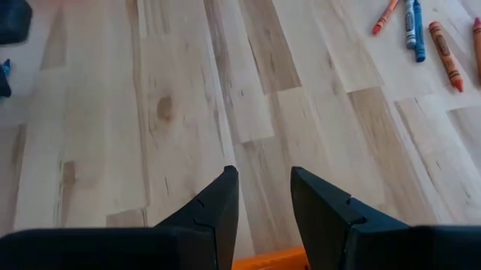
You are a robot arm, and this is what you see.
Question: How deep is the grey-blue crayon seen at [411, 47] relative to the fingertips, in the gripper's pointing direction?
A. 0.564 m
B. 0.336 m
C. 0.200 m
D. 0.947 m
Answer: C

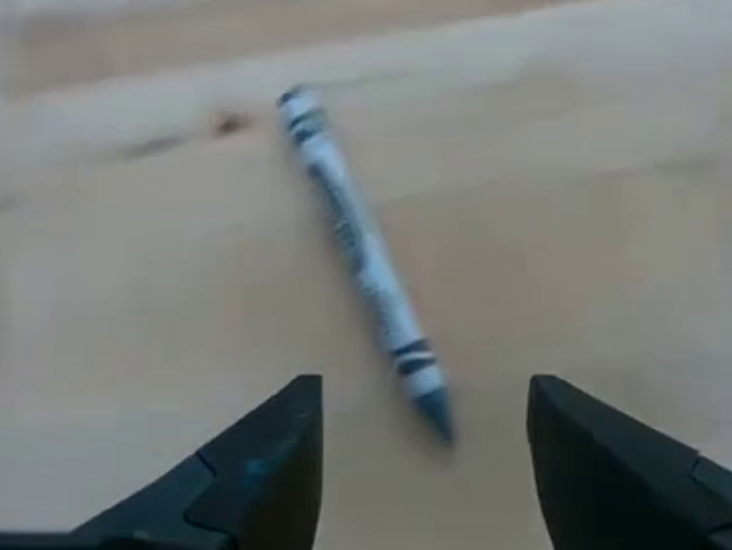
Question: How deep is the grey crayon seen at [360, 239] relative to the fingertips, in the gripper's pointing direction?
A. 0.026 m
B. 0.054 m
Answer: B

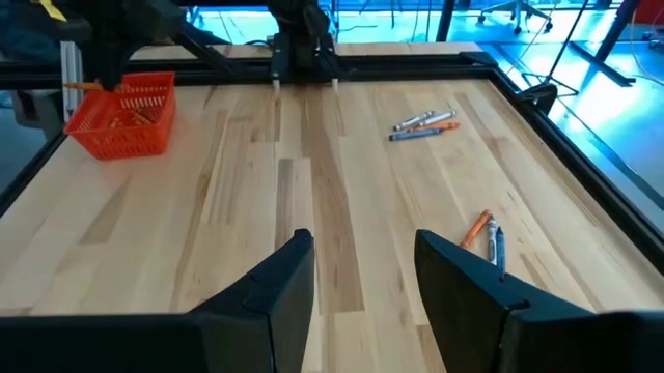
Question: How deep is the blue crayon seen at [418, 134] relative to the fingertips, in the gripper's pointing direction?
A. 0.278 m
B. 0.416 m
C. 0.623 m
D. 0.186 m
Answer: B

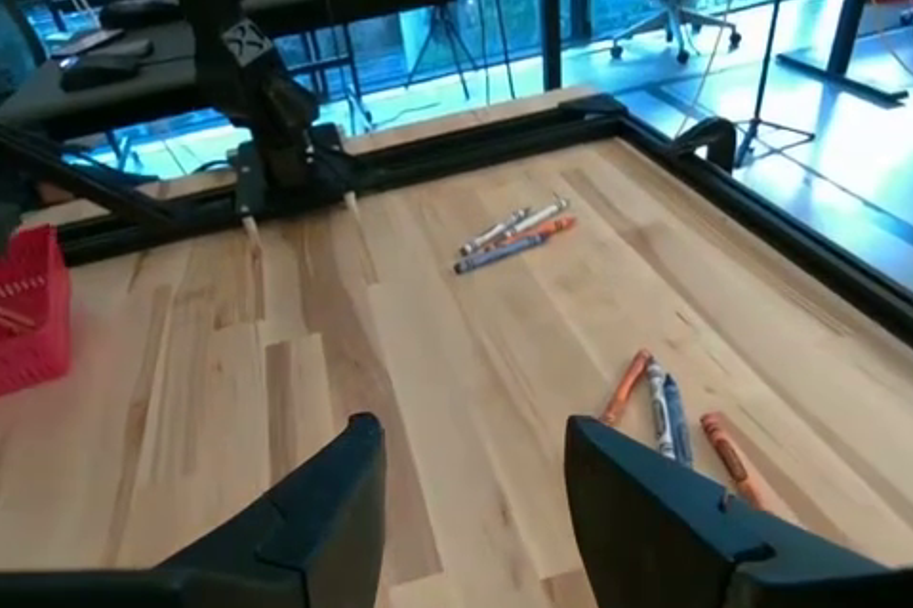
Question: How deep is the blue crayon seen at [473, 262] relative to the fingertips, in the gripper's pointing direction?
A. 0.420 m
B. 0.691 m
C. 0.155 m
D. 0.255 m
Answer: A

